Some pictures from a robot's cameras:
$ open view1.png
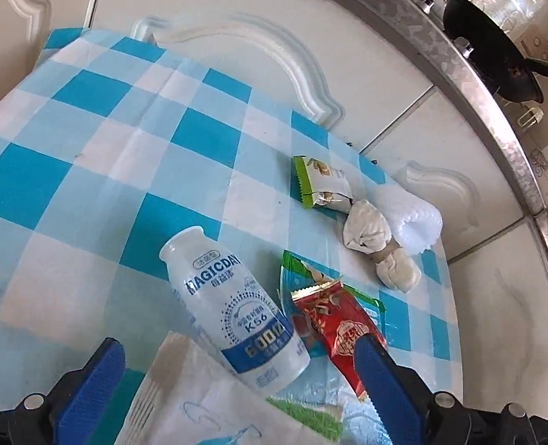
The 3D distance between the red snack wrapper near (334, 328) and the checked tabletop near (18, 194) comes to 21.7cm.
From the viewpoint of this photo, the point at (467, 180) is 43.3cm away.
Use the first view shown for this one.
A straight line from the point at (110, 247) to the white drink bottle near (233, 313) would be 8.4cm long.
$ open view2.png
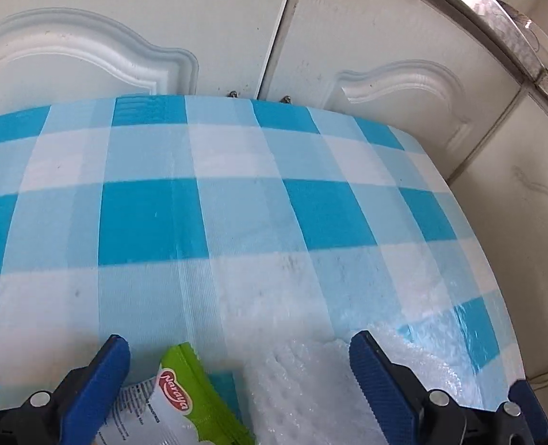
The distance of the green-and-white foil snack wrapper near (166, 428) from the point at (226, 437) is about 2.3cm.
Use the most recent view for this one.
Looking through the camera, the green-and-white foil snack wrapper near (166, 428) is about 8.0cm away.
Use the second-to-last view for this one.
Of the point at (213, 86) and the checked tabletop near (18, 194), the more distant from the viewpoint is the point at (213, 86).
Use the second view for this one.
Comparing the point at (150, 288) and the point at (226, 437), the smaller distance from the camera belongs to the point at (226, 437).
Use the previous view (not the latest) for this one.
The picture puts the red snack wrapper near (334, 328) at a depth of 17.3cm.
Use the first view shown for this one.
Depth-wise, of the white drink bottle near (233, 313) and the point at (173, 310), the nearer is the white drink bottle near (233, 313).
